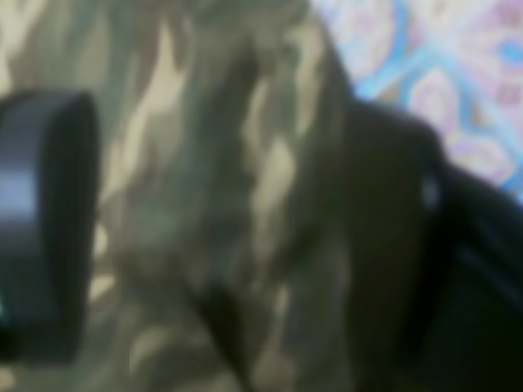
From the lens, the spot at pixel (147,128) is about 10.1 in away.
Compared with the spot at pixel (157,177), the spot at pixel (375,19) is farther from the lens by 2.5 in.
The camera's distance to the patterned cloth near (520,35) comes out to 13.2 in.
